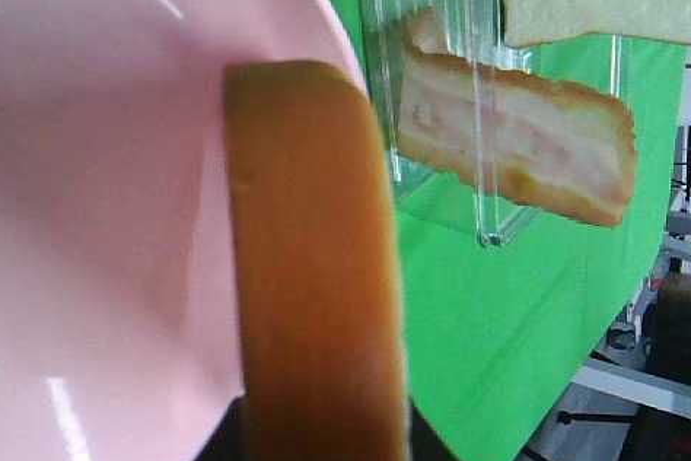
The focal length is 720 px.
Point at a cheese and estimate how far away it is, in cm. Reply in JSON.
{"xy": [324, 407], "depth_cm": 7.8}
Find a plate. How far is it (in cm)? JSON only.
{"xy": [45, 352], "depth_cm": 17.2}
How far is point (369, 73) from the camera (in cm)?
25.8
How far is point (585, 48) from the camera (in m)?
0.369
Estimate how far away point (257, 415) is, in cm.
7.8
